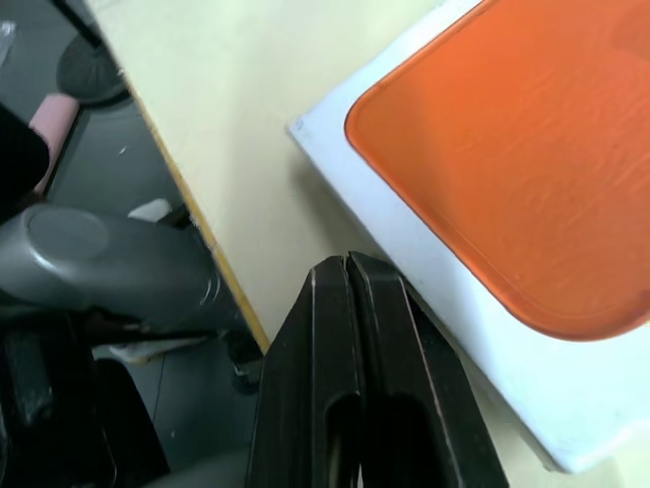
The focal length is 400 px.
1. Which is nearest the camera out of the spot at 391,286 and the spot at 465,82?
the spot at 391,286
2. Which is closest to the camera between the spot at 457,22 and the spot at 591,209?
the spot at 591,209
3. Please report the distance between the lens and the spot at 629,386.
about 66 millimeters
